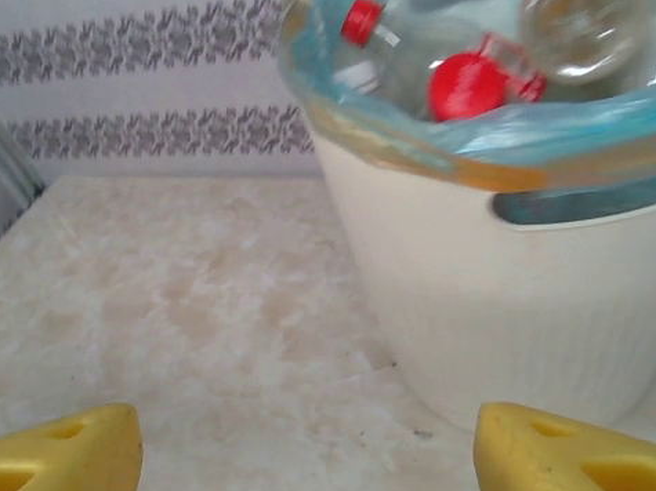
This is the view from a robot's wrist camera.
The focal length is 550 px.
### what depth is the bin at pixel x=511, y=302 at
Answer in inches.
It's 11.1 in away.

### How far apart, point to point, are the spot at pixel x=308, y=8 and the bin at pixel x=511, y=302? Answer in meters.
They're about 0.209 m apart.

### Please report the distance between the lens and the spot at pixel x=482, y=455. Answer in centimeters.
It's 9.4 cm away.

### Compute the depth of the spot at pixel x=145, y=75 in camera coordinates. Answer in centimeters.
The camera is 67.3 cm from the spot at pixel x=145, y=75.

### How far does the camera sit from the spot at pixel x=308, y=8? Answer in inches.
Approximately 12.9 in.

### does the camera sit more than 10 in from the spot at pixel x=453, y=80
nope

